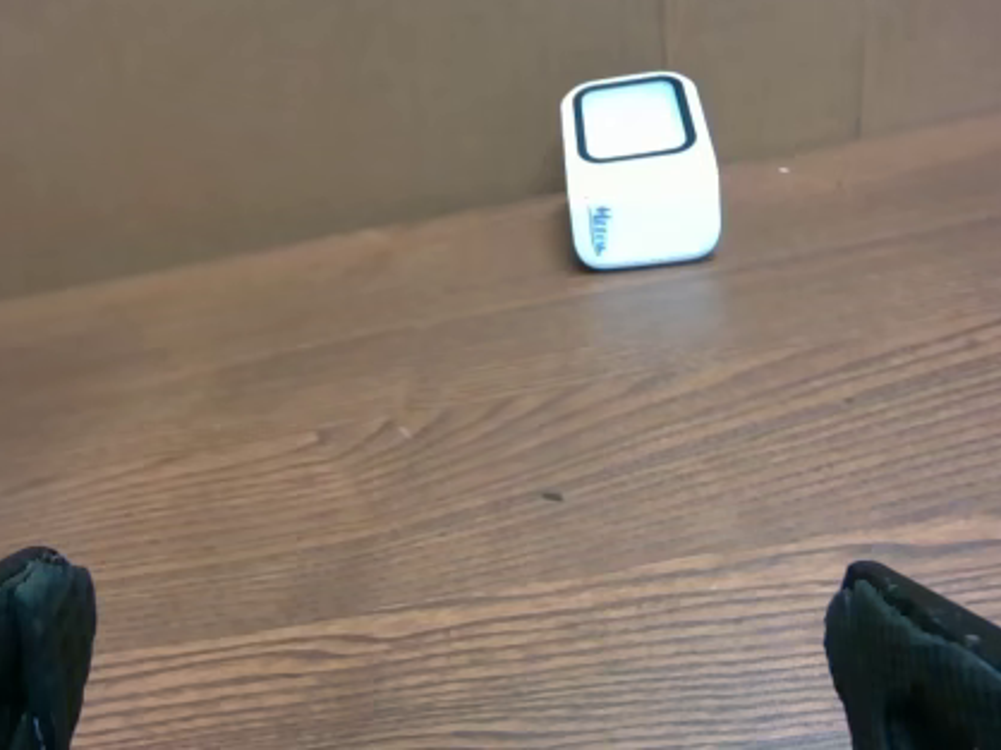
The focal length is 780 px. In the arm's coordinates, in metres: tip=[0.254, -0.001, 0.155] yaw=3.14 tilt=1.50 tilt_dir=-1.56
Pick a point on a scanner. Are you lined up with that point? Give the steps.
Scanner: pixel (642, 176)
Going straight down, the gripper lands: below the image
Gap right in the image ≈ 0.098 m
Gap up in the image ≈ 0.385 m
Image right, in the arm's axes = (cos(yaw), sin(yaw)) = (cos(3.14), sin(3.14)) = (-1.000, 0.002)
Image up, in the arm's axes = (-sin(yaw), cos(yaw)) = (-0.002, -1.000)
Move = gap right * image right + gap up * image up = 0.098 * (-1.000, 0.002) + 0.385 * (-0.002, -1.000) = (-0.099, -0.385) m
Goal = tip + move = (0.254, -0.001) + (-0.099, -0.385) = (0.155, -0.386) m
Distance to move = sqrt((-0.099)^2 + (-0.385)^2) = 0.398 m
Lined up (within 0.02 m)? 0.398 >= 0.02, so no
